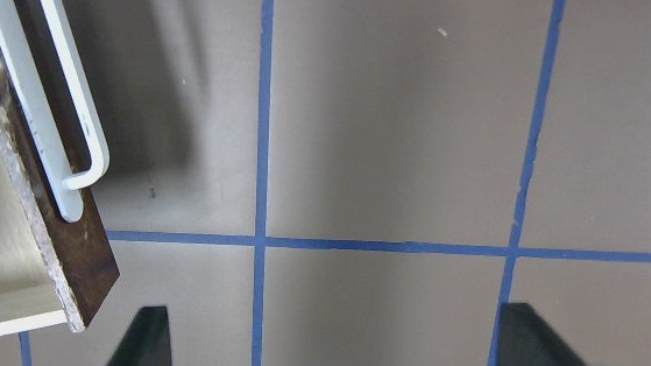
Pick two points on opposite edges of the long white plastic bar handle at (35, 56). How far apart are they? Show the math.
Actual size ≈ 3.9 cm
Edges: (7, 66), (73, 44)
Size in the image = √((73 − 7)² + (66 − 44)²) = 70 px
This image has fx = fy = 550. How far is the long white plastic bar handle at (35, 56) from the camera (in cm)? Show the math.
Depth = focal length × actual size ÷ size in the image = 550 × 3.9 ÷ 70 = 30.6 cm
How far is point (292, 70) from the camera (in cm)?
46.7
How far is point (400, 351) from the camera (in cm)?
55.1
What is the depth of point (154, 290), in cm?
53.4
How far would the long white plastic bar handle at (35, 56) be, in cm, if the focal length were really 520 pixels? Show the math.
Depth = focal length × actual size ÷ size in the image = 520 × 3.9 ÷ 70 = 29.0 cm
